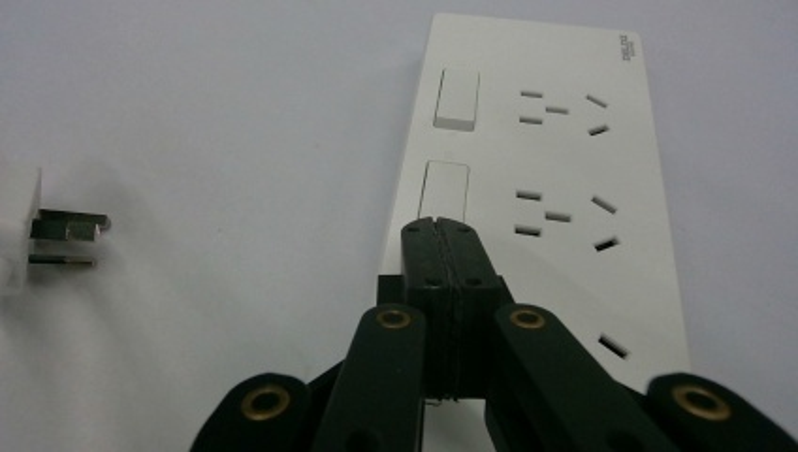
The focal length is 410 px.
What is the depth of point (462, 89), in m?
0.15
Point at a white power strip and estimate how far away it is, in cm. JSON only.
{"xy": [529, 164], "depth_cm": 13.4}
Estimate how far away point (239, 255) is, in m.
0.15
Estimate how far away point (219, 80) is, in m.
0.19
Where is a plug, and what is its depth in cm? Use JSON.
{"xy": [31, 223], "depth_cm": 12.5}
